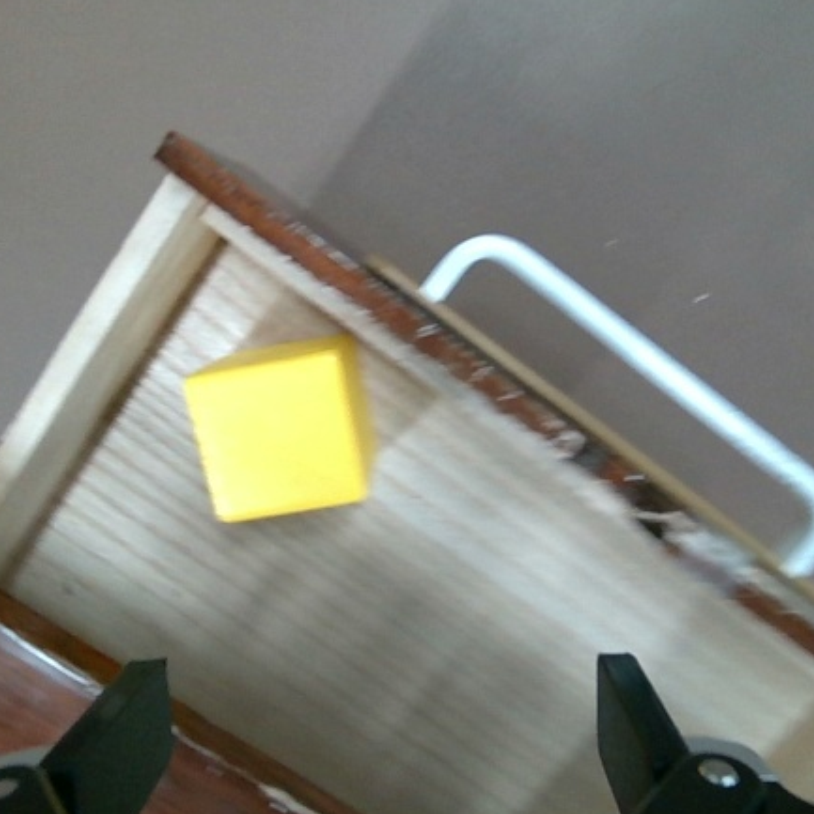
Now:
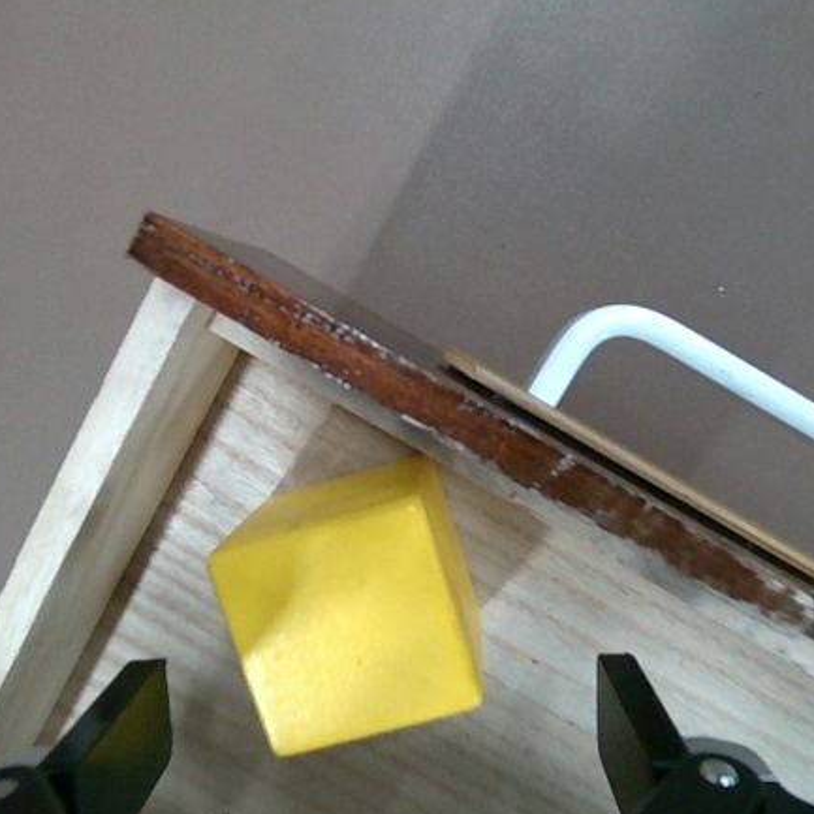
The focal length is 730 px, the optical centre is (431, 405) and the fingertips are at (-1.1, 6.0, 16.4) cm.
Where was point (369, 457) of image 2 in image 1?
[307, 331]
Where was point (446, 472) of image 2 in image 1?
[363, 348]
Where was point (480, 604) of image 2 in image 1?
[379, 448]
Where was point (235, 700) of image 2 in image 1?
[191, 506]
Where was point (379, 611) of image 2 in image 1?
[301, 428]
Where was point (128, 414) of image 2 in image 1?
[138, 270]
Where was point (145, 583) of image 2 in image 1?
[129, 409]
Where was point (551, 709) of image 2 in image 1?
[425, 533]
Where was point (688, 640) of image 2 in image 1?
[528, 491]
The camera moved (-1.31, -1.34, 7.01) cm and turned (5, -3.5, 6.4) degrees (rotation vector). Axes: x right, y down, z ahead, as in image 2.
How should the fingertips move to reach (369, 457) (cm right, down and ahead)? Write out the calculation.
Match in image 1: (307, 331)
Lens distortion: small
Without the rotation = (307, 331) rotated by (-5, 3.5, -6.4) degrees = (349, 407)
Shift in y = 407 - 457 = -50 px
Pixels from centre = 407 - 405 = 2 px
Depth = (focal length * move down - pixels from centre * move ahead) / shift = (730 * (-1.34) - 2 * 7.01) / (-50) = (-978.2 - 14.02) / (-50) = -992.22 / (-50) = 19.8 cm
Right of the camera = (x - centre x) * depth / focal length = (369 - 431) * 19.8 / 730 = -1.7 cm
Down from the camera = (y - centre y) * depth / focal length = (457 - 405) * 19.8 / 730 = 1.4 cm
From the fingertips = (right, down, depth) - fingertips = (-1.7, 1.4, 19.8) - (-1.1, 6.0, 16.4) = (-0.6, -4.6, 3.4) cm
Would closing now pinch that exact spot? no
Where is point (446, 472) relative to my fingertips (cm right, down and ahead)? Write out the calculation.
Match in image 1: (363, 348)
Lens distortion: small
Without the rotation = (363, 348) rotated by (-5, 3.5, -6.4) degrees = (405, 417)
Shift in y = 417 - 472 = -55 px
Pixels from centre = 417 - 405 = 12 px
Depth = (focal length * move down - pixels from centre * move ahead) / shift = (730 * (-1.34) - 12 * 7.01) / (-55) = (-978.2 - 84.12) / (-55) = -1062.32 / (-55) = 19.3 cm
Right of the camera = (x - centre x) * depth / focal length = (446 - 431) * 19.3 / 730 = 0.4 cm
Down from the camera = (y - centre y) * depth / focal length = (472 - 405) * 19.3 / 730 = 1.8 cm
From the fingertips = (right, down, depth) - fingertips = (0.4, 1.8, 19.3) - (-1.1, 6.0, 16.4) = (1.5, -4.2, 2.9) cm
Would closing now pinch that exact spot? no
